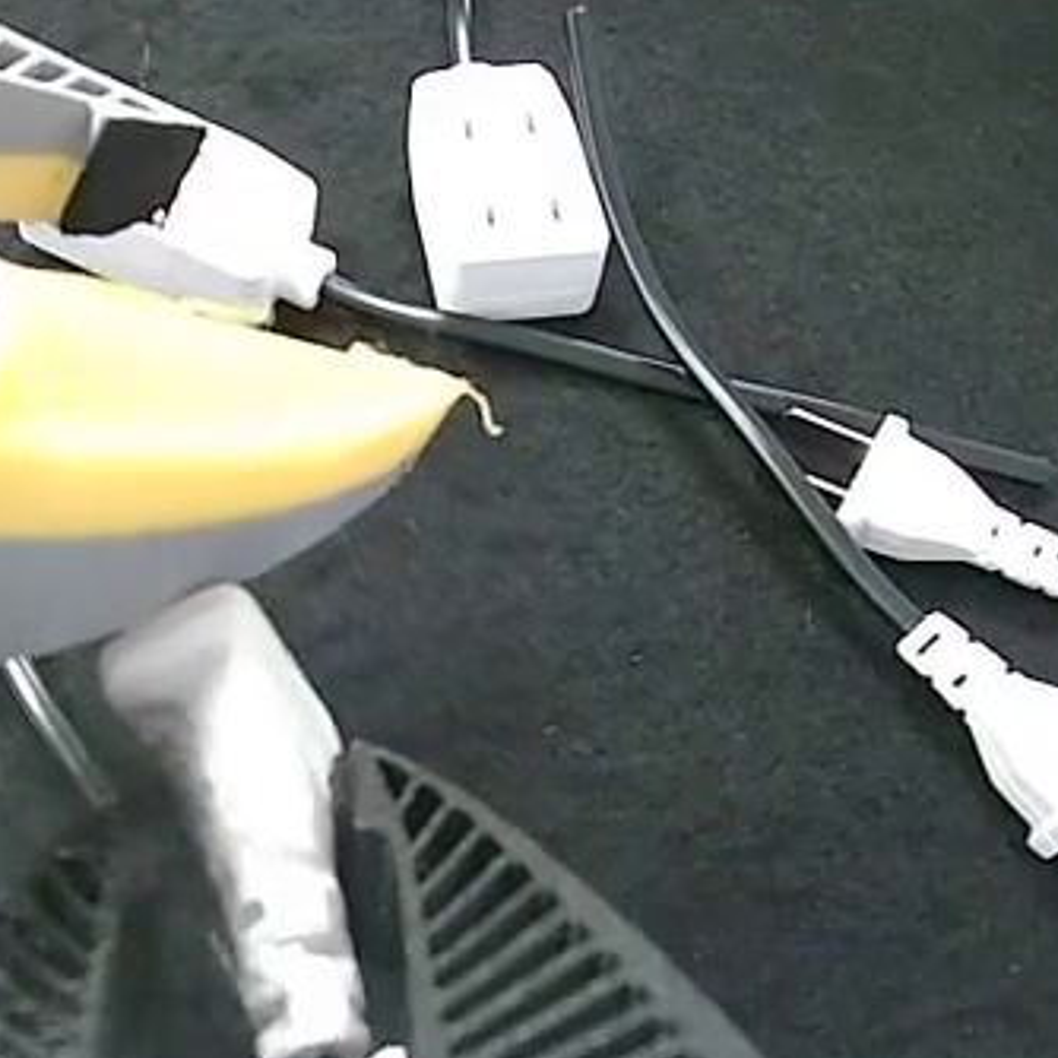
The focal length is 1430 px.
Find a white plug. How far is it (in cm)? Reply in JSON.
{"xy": [913, 505], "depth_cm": 23.5}
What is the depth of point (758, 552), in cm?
24.1
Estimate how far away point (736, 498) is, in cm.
24.6
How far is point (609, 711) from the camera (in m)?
0.23
